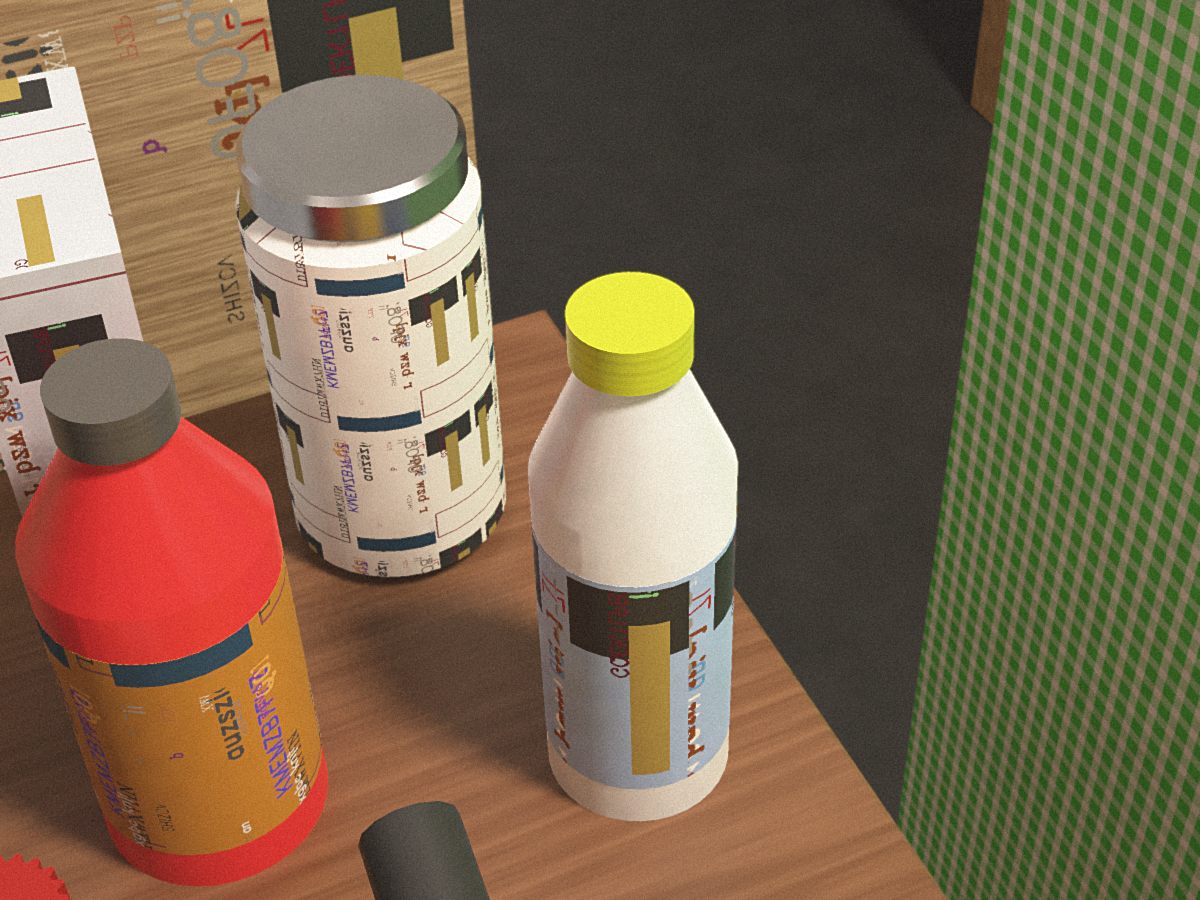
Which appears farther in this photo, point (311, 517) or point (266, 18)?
point (266, 18)

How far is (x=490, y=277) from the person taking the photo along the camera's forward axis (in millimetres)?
1854

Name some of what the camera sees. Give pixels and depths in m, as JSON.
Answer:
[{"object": "jar", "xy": [375, 320], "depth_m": 0.528}]

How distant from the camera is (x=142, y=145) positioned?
27.60 inches

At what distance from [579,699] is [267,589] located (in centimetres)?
9.0

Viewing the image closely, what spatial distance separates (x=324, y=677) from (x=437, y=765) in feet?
0.16

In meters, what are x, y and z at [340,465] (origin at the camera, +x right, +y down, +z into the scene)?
(-0.077, 0.005, 0.568)

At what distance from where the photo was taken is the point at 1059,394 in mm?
772

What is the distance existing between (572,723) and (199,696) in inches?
4.06

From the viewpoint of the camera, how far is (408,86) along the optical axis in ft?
1.78

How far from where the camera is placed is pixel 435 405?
1.825ft

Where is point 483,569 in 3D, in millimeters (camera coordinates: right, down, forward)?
(-37, 38, 608)

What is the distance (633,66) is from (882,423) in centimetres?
63.4

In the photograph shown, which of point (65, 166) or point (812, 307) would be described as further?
point (812, 307)

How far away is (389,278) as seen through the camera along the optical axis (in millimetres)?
519

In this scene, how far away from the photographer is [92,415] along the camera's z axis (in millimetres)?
430

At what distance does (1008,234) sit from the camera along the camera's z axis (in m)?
0.77

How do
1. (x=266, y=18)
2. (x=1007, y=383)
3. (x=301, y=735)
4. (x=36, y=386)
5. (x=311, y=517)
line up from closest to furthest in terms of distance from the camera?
(x=36, y=386) < (x=301, y=735) < (x=311, y=517) < (x=266, y=18) < (x=1007, y=383)
